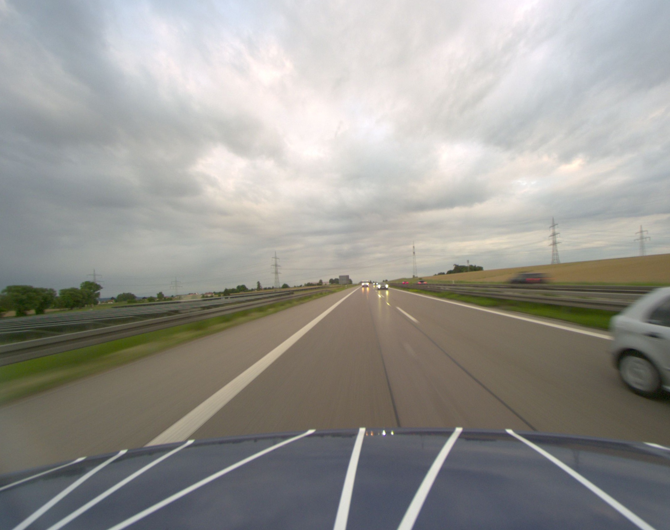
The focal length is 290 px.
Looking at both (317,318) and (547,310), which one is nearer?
(547,310)

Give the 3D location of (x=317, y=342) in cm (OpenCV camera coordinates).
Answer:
(-45, 220, 810)

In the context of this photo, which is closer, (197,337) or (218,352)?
(218,352)

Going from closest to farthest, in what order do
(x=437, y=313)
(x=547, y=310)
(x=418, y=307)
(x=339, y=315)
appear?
(x=547, y=310), (x=437, y=313), (x=339, y=315), (x=418, y=307)

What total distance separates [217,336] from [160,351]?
227cm

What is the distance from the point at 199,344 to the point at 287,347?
2873 mm

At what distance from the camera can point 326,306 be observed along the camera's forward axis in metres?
20.3

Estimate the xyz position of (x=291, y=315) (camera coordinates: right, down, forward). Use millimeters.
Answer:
(-2218, 2699, 15392)

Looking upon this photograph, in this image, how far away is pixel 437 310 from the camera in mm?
14799

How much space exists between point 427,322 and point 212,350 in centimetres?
751

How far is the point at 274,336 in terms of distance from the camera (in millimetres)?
9257

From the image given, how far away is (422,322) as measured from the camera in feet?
35.6

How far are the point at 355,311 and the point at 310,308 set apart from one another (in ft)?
13.0

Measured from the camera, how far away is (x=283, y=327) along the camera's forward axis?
11049 mm

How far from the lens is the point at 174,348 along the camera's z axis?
8.04m

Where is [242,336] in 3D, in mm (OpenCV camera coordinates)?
(-2991, 2379, 9654)

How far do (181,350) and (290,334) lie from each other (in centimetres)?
304

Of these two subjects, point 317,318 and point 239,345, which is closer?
point 239,345

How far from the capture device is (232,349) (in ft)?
25.7

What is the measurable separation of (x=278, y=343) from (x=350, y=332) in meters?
2.43

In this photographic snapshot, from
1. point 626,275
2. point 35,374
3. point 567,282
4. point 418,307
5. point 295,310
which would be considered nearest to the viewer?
point 35,374

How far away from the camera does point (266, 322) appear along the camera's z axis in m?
13.1

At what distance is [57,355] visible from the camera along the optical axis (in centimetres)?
554
